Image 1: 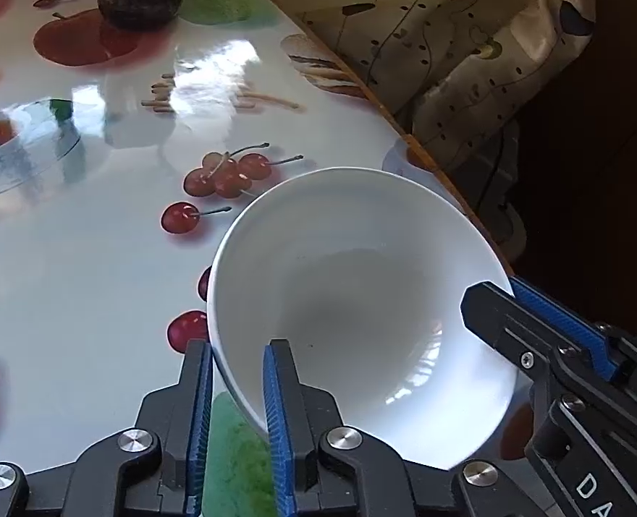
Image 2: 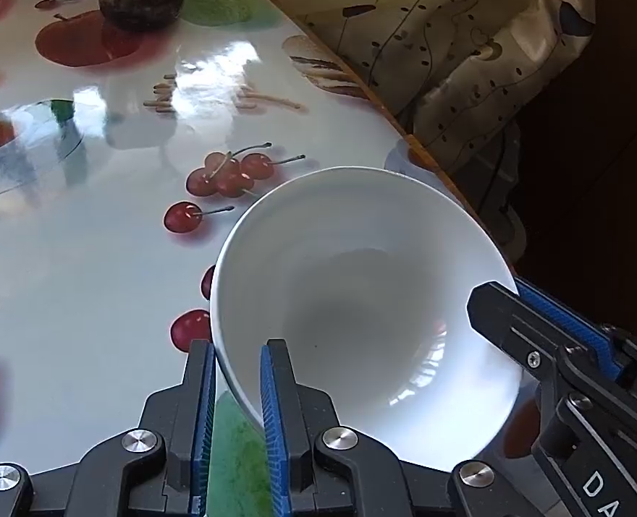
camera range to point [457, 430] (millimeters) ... 145
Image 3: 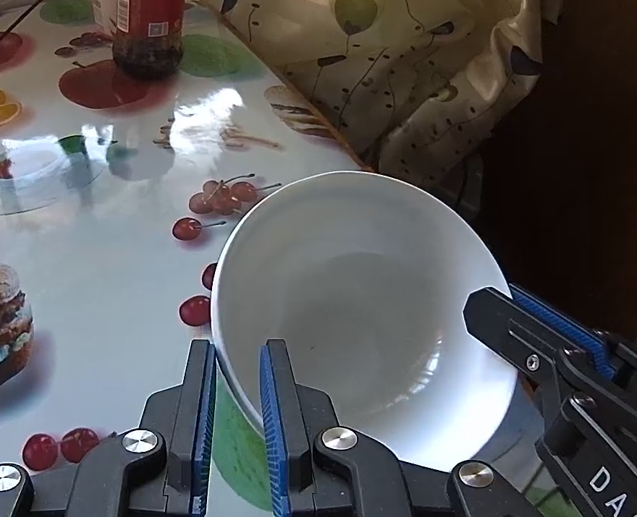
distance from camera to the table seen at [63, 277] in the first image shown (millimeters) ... 173
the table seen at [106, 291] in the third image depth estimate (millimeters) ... 226
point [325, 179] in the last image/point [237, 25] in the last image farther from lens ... point [237, 25] in the last image
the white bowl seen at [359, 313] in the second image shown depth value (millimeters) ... 178
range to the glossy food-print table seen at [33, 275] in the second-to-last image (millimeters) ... 168
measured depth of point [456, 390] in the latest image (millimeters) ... 161
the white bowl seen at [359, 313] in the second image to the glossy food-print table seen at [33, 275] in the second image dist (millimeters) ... 143
